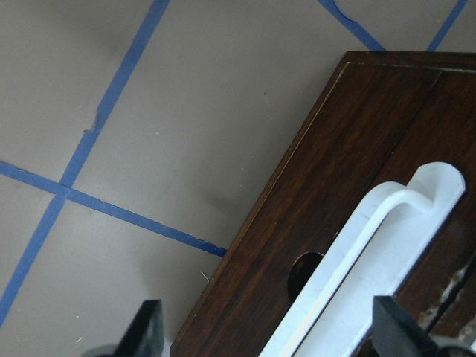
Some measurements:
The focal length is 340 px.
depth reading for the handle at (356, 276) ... 19.7 cm
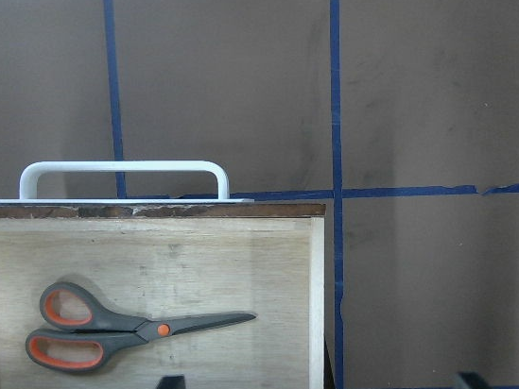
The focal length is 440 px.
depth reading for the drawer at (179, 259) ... 38.9 cm
